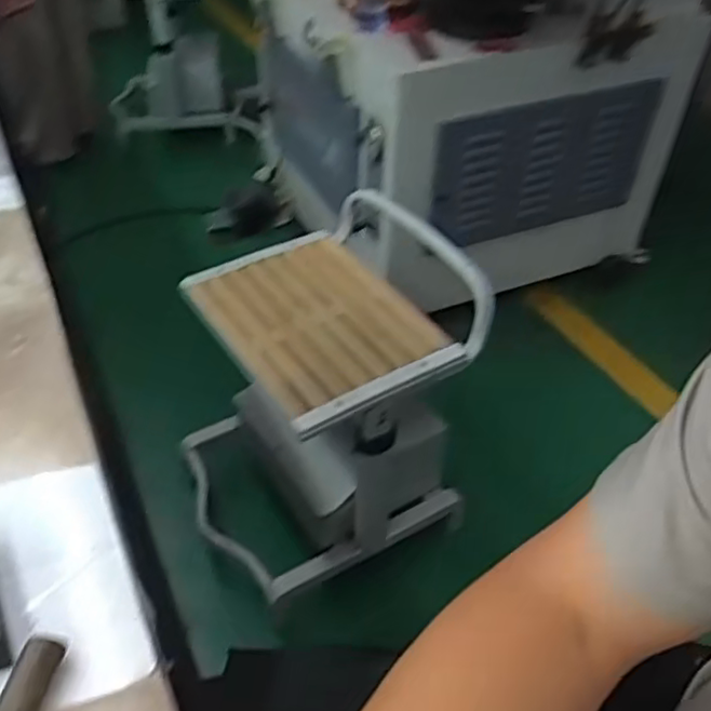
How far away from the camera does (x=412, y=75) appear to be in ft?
4.366

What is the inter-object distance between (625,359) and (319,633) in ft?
3.364

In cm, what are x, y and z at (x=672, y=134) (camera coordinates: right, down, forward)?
(72.9, -50.9, 169.6)

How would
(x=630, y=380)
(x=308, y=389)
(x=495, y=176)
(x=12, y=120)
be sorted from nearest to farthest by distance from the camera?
(x=308, y=389) → (x=495, y=176) → (x=630, y=380) → (x=12, y=120)

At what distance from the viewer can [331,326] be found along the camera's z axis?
106.0 centimetres

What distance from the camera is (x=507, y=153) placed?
4.975 feet

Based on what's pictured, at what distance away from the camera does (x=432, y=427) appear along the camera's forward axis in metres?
1.174

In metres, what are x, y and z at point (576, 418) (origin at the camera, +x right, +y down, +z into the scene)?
(0.497, 0.143, 1.644)

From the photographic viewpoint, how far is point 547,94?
1.465 metres

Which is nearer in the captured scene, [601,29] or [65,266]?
[601,29]

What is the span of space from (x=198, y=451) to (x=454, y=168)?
763 millimetres

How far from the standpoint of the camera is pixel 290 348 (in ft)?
3.384

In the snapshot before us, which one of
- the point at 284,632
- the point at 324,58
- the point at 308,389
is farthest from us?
the point at 324,58

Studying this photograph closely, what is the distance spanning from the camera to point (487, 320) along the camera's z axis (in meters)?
1.035

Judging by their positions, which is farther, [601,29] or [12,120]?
[12,120]

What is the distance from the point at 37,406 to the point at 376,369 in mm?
543

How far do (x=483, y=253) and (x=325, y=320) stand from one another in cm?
70.3

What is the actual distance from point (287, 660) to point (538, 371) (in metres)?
1.184

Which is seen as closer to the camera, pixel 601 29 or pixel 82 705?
pixel 82 705

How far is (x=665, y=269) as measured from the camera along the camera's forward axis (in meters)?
1.905

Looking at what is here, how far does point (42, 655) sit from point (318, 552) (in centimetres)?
80.8

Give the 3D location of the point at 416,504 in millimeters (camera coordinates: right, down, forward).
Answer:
(105, 258, 1247)

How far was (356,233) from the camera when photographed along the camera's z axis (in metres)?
1.591
